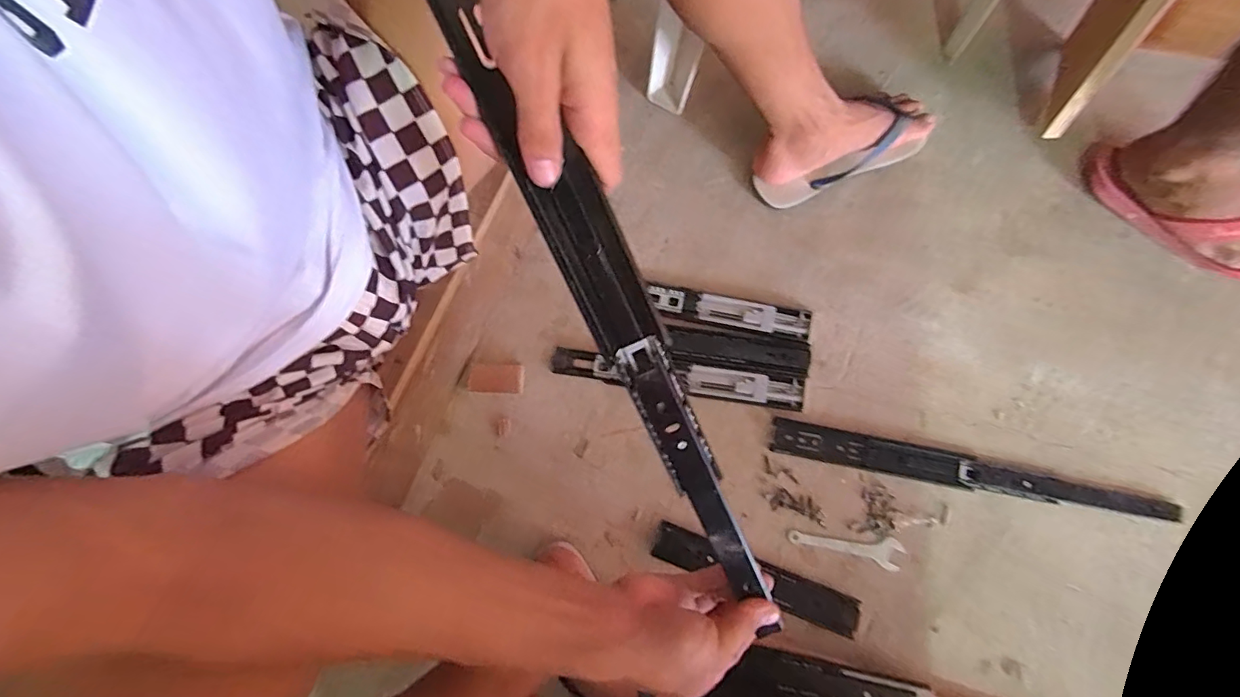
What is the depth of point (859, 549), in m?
0.629
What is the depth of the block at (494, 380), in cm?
66.8
